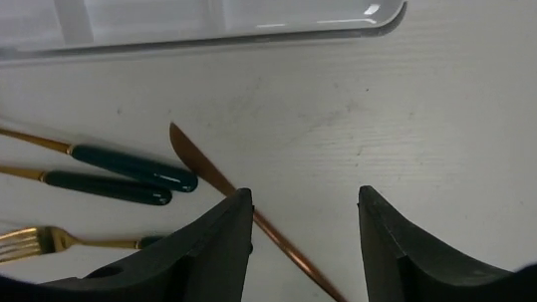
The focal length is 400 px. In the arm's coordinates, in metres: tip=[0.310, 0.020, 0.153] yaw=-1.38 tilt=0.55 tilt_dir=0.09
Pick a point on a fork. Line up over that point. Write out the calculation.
Fork: at (36, 240)
Where the gripper would land: (299, 114)
Gap right in the image ≈ -0.199 m
Gap up in the image ≈ -0.093 m
Image right, in the arm's axes = (cos(yaw), sin(yaw)) = (cos(-1.38), sin(-1.38)) = (0.190, -0.982)
Image up, in the arm's axes = (-sin(yaw), cos(yaw)) = (0.982, 0.190)
Move = gap right × image right + gap up × image up = -0.199 × (0.190, -0.982) + (-0.093) × (0.982, 0.190) = (-0.129, 0.178) m
Goal = tip + move = (0.310, 0.020) + (-0.129, 0.178) = (0.181, 0.198) m
Distance to move = √((-0.129)² + 0.178²) = 0.220 m
Lined up to begin with (within 0.02 m)? 0.220 ≥ 0.02, so no
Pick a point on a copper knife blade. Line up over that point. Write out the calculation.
Copper knife blade: at (189, 153)
Where the gripper would land: (299, 114)
Gap right in the image ≈ -0.077 m
Gap up in the image ≈ -0.027 m
Image right, in the arm's axes = (cos(yaw), sin(yaw)) = (cos(-1.38), sin(-1.38)) = (0.190, -0.982)
Image up, in the arm's axes = (-sin(yaw), cos(yaw)) = (0.982, 0.190)
Move = gap right × image right + gap up × image up = -0.077 × (0.190, -0.982) + (-0.027) × (0.982, 0.190) = (-0.041, 0.070) m
Goal = tip + move = (0.310, 0.020) + (-0.041, 0.070) = (0.269, 0.090) m
Distance to move = √((-0.041)² + 0.070²) = 0.081 m
Lined up to begin with (within 0.02 m)? 0.081 ≥ 0.02, so no
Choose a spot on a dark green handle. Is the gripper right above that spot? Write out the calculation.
Dark green handle: at (144, 170)
Where the gripper would land: (299, 114)
Gap right in the image ≈ -0.107 m
Gap up in the image ≈ -0.035 m
Image right, in the arm's axes = (cos(yaw), sin(yaw)) = (cos(-1.38), sin(-1.38)) = (0.190, -0.982)
Image up, in the arm's axes = (-sin(yaw), cos(yaw)) = (0.982, 0.190)
Move = gap right × image right + gap up × image up = -0.107 × (0.190, -0.982) + (-0.035) × (0.982, 0.190) = (-0.055, 0.098) m
Goal = tip + move = (0.310, 0.020) + (-0.055, 0.098) = (0.255, 0.118) m
Distance to move = √((-0.055)² + 0.098²) = 0.112 m
Lined up (within 0.02 m)? 0.112 ≥ 0.02, so no
